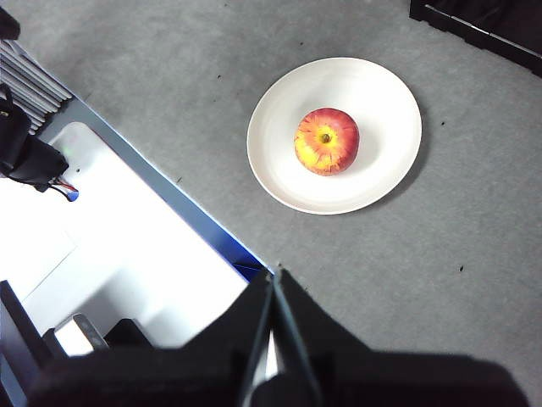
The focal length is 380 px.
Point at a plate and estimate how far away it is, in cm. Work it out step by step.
Location: (352, 85)
Edge pixels: (247, 136), (420, 136)
Span in pixels = 420 - 247 = 173 px
Real span: about 20.1 cm
Distance from the camera = focal length * real span / span in pixels = 380 * 20.1 / 173 = 44.2 cm
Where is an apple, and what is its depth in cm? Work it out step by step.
Location: (326, 140)
Edge pixels: (326, 108), (326, 175)
Span in pixels = 175 - 108 = 67 px
Real span: about 7.1 cm
Distance from the camera = focal length * real span / span in pixels = 380 * 7.1 / 67 = 40.3 cm
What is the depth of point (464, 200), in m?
0.406
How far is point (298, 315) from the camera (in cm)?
9.4
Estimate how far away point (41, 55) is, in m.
0.632
